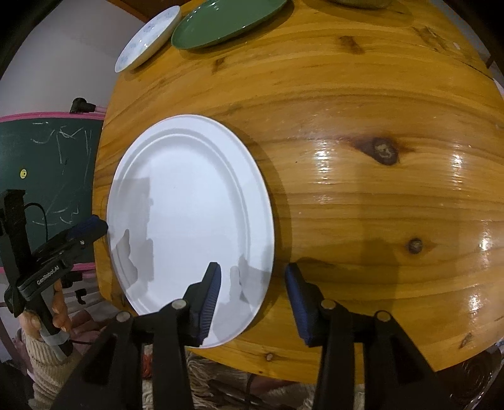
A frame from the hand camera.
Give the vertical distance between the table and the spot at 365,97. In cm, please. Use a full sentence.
Measured up from the table, the spot at 365,97 is at 0 centimeters.
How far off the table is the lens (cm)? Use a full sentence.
The camera is 13 centimeters above the table.
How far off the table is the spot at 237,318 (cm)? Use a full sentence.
Relative to the table, the height of the spot at 237,318 is 2 centimeters.
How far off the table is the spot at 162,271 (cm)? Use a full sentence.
Measured up from the table, the spot at 162,271 is at 0 centimeters.
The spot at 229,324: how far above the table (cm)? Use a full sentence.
Relative to the table, the height of the spot at 229,324 is 2 centimeters.
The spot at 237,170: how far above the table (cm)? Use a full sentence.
Measured up from the table, the spot at 237,170 is at 2 centimeters.
